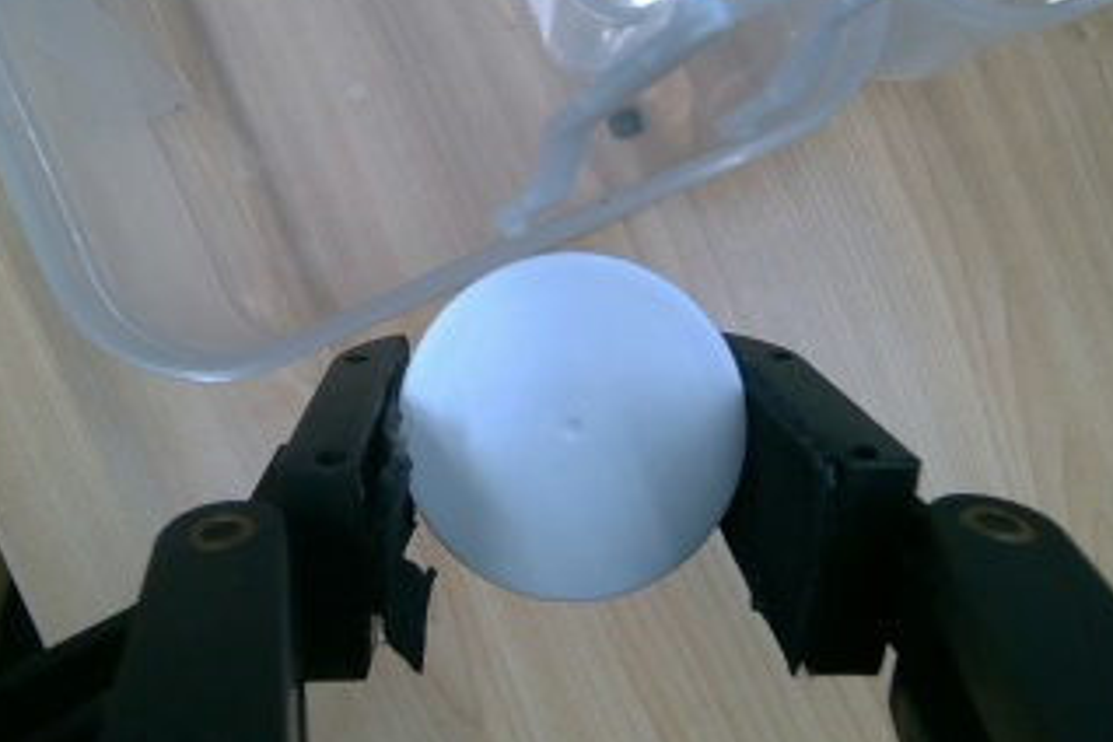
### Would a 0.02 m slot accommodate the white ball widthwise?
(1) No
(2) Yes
(1) No

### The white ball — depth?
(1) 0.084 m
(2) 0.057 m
(1) 0.084 m

